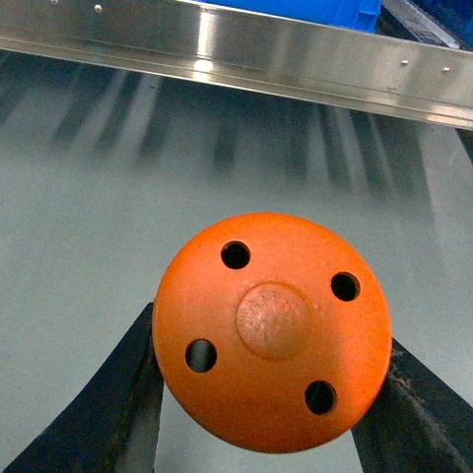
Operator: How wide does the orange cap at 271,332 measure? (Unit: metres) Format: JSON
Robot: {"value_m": 0.044}
